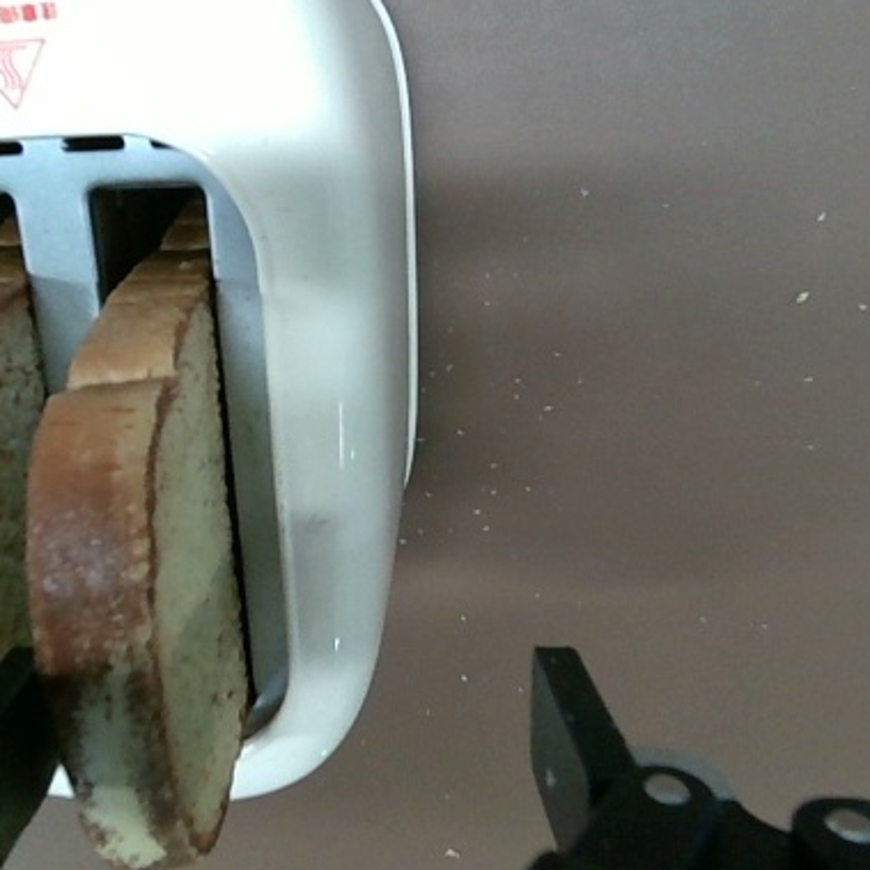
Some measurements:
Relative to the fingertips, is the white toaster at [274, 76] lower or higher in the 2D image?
Higher

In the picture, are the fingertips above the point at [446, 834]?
Yes

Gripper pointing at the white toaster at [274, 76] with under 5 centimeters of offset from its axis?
No

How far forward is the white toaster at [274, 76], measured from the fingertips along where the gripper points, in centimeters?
2 centimeters

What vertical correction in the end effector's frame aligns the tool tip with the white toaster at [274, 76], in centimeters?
Up 11 centimeters

